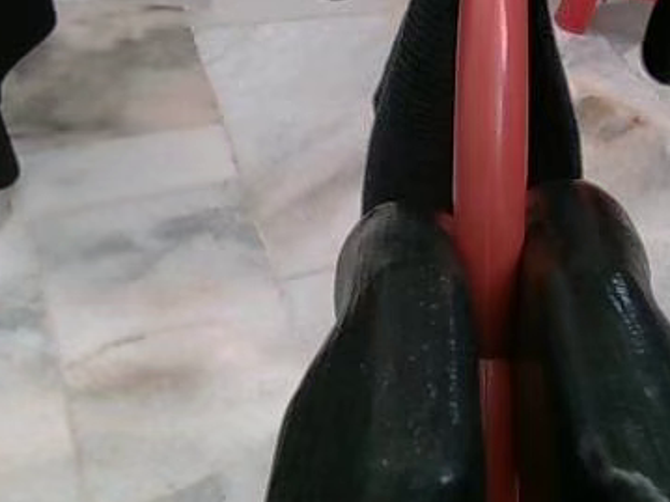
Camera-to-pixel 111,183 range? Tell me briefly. Its depth is about 1060 mm.
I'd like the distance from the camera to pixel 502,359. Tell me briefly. I'd estimate 82 mm.
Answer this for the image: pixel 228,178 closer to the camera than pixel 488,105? no
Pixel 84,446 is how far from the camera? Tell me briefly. Depth: 869 mm.
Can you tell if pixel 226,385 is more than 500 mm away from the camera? yes
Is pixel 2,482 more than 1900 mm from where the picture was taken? no
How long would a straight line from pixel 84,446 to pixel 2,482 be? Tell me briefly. Close to 85 mm.
